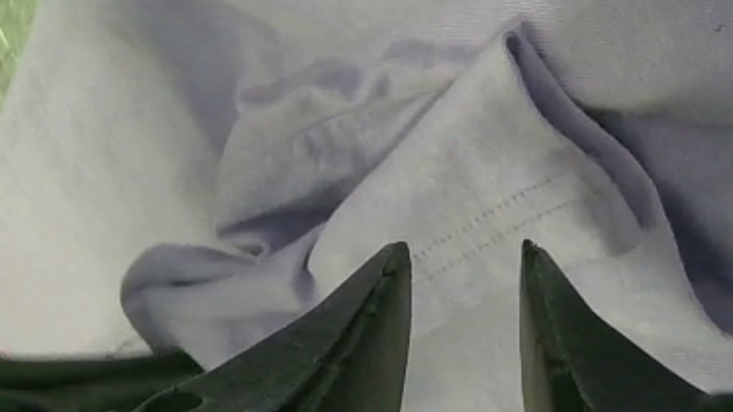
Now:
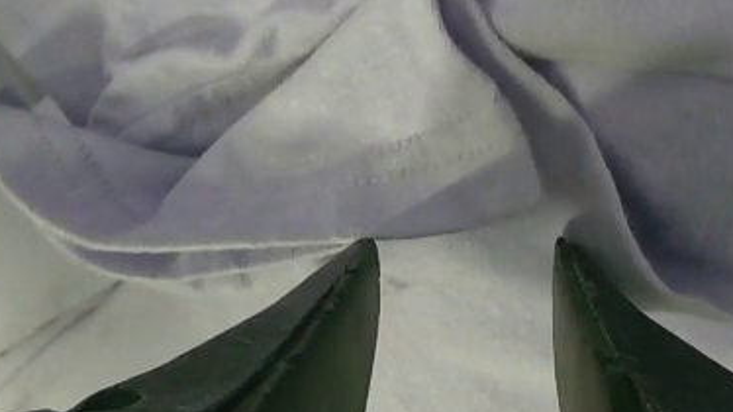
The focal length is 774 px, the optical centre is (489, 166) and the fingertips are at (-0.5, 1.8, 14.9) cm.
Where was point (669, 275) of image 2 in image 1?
[725, 307]
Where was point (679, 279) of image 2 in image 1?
out of view
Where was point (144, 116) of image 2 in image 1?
[279, 145]
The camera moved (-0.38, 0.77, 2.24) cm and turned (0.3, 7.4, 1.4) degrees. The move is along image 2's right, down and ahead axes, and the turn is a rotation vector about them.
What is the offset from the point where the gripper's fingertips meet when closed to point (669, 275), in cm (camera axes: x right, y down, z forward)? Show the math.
In image 1: (725, 307)
Lens distortion: small
Without the rotation = (725, 307) rotated by (-0.3, -7.4, -1.4) degrees = (623, 302)
Disparity in x = 623 - 669 = -46 px
Pixels from centre = 623 - 489 = 134 px
Depth = (focal length · move right - pixels from centre · move ahead) / disparity = (774 · (-0.38) - 134 · 2.24) / (-46) = (-294.12 - 300.16) / (-46) = -594.28 / (-46) = 12.9 cm
Right of the camera = (x - centre x) · depth / focal length = (669 - 489) · 12.9 / 774 = 3.0 cm
Down from the camera = (y - centre y) · depth / focal length = (275 - 166) · 12.9 / 774 = 1.8 cm
From the fingertips = (right, down, depth) - fingertips = (3.0, 1.8, 12.9) - (-0.5, 1.8, 14.9) = (3.5, 0.0, -2.0) cm
Would the fingertips close on that exact spot? maybe
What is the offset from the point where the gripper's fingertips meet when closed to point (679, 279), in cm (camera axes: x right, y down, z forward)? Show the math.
In image 1: out of view, so can't triangulate
Estimated depth ≈ 13.8 cm
Right of the camera = (x - centre x) · depth / focal length = (679 - 489) · 13.8 / 774 = 3.4 cm
Down from the camera = (y - centre y) · depth / focal length = (279 - 166) · 13.8 / 774 = 2.0 cm
From the fingertips = (right, down, depth) - fingertips = (3.4, 2.0, 13.8) - (-0.5, 1.8, 14.9) = (3.9, 0.2, -1.1) cm
Would the fingertips close on that exact spot? maybe
